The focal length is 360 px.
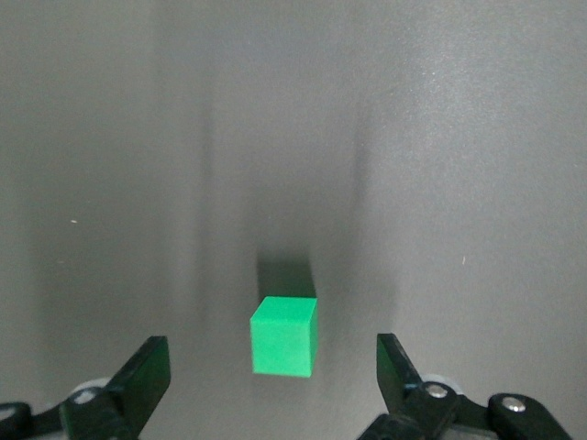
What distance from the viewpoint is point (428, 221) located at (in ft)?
0.69

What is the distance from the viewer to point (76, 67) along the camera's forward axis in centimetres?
23.2

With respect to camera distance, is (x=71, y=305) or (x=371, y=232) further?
(x=71, y=305)

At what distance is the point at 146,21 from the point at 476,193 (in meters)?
0.23

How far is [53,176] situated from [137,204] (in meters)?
0.07

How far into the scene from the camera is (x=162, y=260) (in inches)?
9.65

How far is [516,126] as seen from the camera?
0.636ft

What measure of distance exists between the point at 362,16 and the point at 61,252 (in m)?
0.26

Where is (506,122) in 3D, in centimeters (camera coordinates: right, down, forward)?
(11.6, -5.6, 19.4)

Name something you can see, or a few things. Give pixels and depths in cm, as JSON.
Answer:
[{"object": "green cube", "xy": [285, 336], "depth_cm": 19.8}]

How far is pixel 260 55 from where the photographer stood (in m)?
0.21

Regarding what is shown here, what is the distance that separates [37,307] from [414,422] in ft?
0.96

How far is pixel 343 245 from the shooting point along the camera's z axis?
0.728 feet

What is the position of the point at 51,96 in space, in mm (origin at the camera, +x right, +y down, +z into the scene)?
(-166, -86, 239)

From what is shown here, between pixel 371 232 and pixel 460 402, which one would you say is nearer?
pixel 460 402

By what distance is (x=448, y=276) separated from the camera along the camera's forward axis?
0.21 m

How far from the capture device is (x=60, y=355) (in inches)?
10.75

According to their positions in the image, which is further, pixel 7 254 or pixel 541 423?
pixel 7 254
